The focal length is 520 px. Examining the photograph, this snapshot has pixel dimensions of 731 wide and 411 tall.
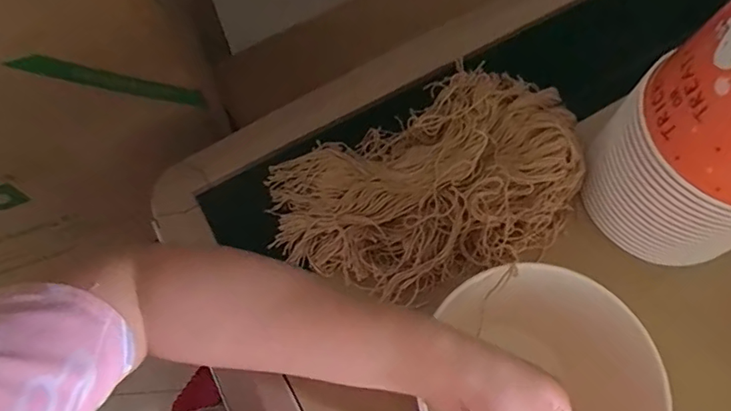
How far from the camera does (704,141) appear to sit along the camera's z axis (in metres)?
0.372

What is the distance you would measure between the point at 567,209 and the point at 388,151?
0.623 ft

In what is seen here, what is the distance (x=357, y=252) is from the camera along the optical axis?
19.67 inches

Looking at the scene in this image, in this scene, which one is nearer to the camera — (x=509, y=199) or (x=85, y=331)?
(x=85, y=331)

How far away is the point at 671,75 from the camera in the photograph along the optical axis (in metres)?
0.396

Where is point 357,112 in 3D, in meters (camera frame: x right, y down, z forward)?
(-0.009, -0.105, 0.582)

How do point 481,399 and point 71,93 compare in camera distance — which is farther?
point 71,93

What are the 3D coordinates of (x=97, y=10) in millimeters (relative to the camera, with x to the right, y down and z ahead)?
(-204, -148, 393)

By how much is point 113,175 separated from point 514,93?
513 mm

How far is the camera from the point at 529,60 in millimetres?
635

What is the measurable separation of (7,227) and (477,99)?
2.018ft

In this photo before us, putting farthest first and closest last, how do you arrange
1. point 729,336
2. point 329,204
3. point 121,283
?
point 729,336, point 329,204, point 121,283

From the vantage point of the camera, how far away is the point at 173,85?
592 millimetres

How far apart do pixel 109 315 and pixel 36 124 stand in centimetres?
35.6

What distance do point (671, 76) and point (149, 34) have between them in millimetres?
447

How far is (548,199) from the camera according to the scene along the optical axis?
0.493 m

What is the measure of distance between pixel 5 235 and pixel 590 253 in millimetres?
726

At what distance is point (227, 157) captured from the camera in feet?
1.839

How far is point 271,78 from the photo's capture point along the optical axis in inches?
38.60

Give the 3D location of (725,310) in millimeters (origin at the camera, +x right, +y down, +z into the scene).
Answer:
(515, 150, 740)

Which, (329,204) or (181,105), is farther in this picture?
(181,105)

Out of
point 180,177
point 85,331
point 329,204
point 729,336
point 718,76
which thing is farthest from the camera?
point 729,336

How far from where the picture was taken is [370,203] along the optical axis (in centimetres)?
48.9
